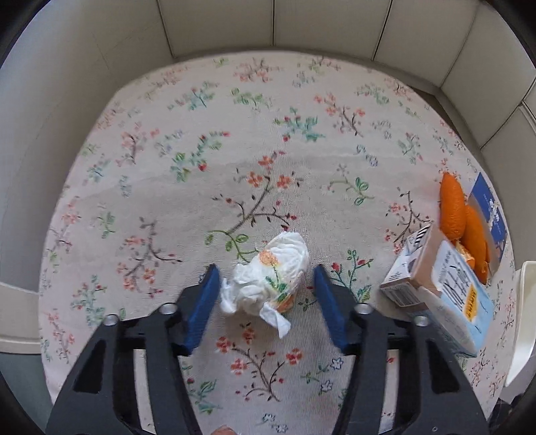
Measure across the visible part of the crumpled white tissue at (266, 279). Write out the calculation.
Physical size ≈ 3.5 cm
Edge pixels: (233, 270), (297, 288)
Apparent size = √((297 − 233)² + (288 − 270)²) = 66 px
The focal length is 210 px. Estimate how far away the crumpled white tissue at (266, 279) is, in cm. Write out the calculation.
Depth = focal length × physical size ÷ apparent size = 210 × 3.5 ÷ 66 = 11.1 cm
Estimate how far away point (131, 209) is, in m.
0.14
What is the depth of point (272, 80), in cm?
18.2
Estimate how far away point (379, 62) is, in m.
0.57
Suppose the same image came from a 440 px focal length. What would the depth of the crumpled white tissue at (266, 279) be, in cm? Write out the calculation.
Depth = focal length × physical size ÷ apparent size = 440 × 3.5 ÷ 66 = 23.3 cm
